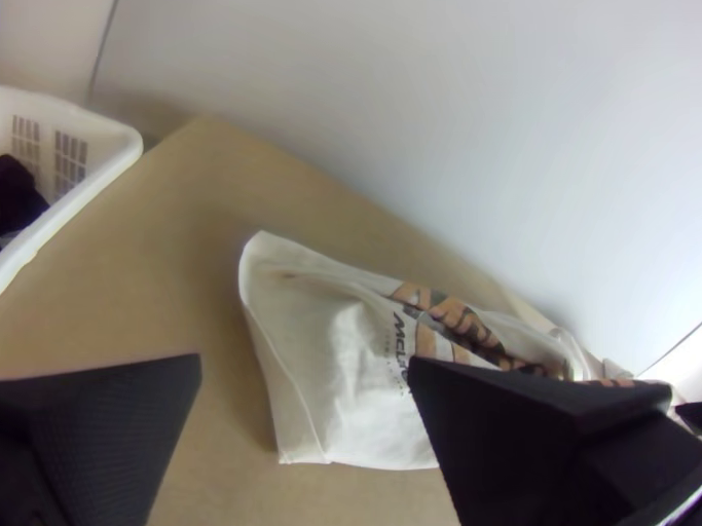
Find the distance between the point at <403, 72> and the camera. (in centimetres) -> about 55.4 centimetres
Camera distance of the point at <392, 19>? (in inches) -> about 19.5 inches
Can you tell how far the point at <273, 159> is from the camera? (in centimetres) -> about 52.1 centimetres
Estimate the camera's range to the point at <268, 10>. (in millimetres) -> about 505 millimetres
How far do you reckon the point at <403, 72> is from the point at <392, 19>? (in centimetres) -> about 10.0 centimetres
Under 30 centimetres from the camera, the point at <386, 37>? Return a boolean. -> false
